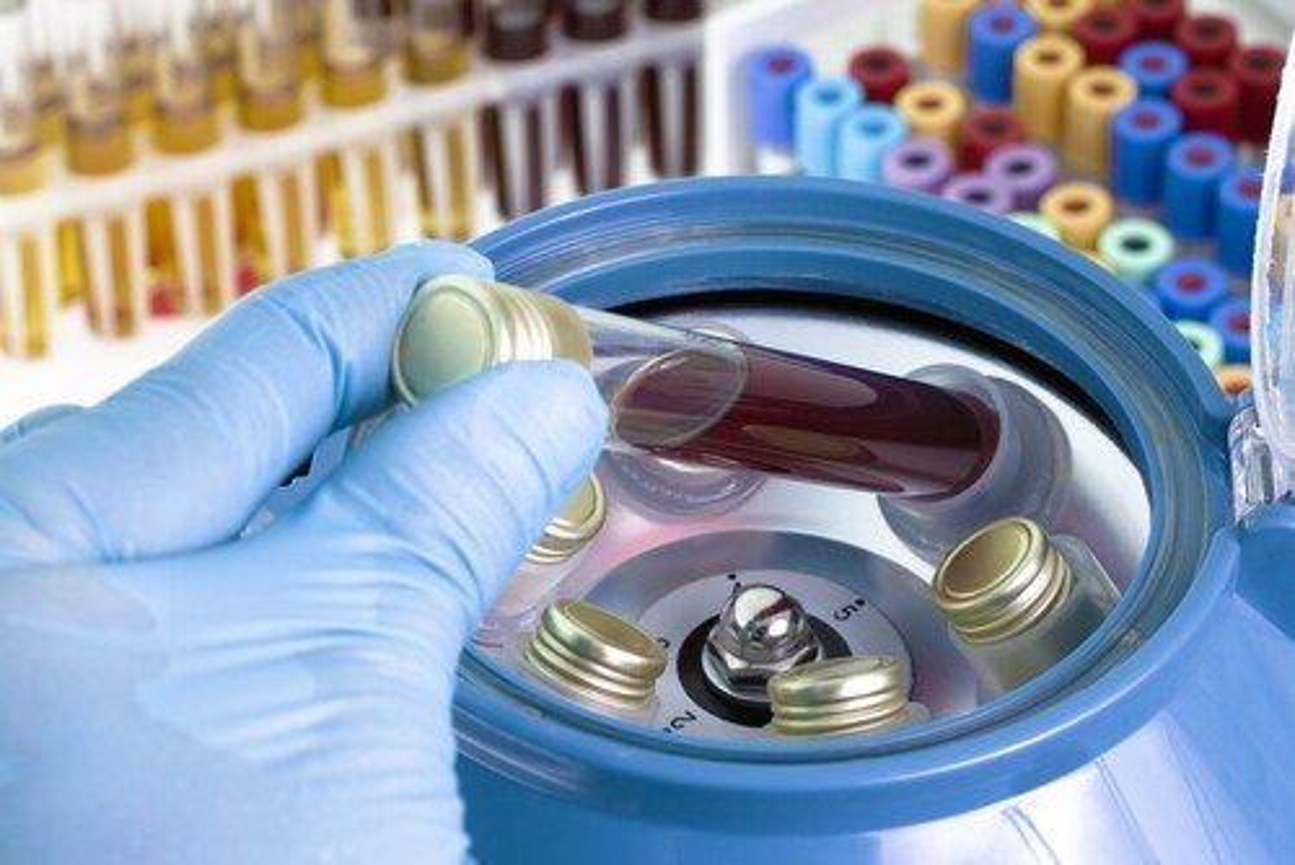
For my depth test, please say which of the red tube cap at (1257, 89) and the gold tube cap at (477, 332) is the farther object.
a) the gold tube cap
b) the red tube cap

b) the red tube cap

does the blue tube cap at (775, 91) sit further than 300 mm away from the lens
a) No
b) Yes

b) Yes

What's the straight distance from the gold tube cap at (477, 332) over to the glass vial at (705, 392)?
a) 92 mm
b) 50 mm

b) 50 mm

